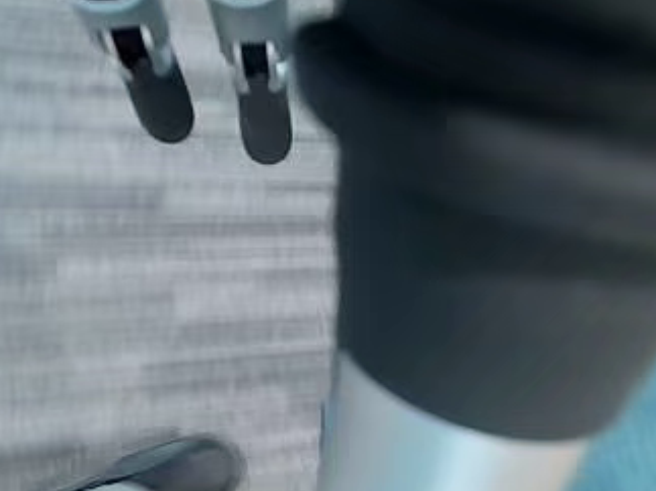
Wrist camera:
In this image, the depth of the point at 92,226 is roughly 0.679 meters.
For the point at 135,7 versus the point at 273,185, the deeper object is the point at 273,185.
The camera is separated from the point at 234,449 by 0.675 meters.
In this image, the point at 145,74 is behind the point at 346,281 by roughly 0.111 meters.
